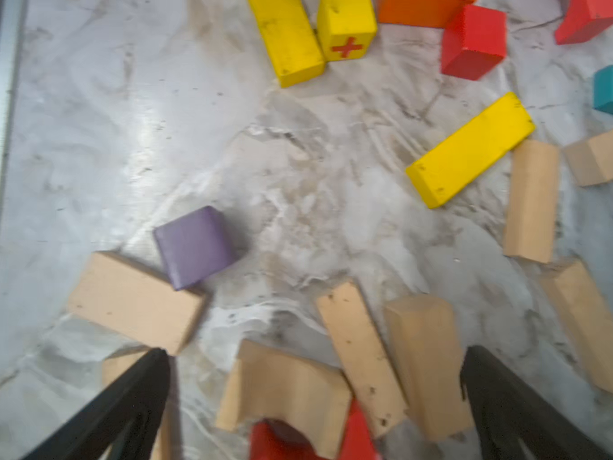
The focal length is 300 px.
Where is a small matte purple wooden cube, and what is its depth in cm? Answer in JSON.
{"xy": [194, 242], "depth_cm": 14.7}
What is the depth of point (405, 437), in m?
0.175
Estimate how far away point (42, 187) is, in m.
0.167
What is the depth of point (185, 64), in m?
0.190
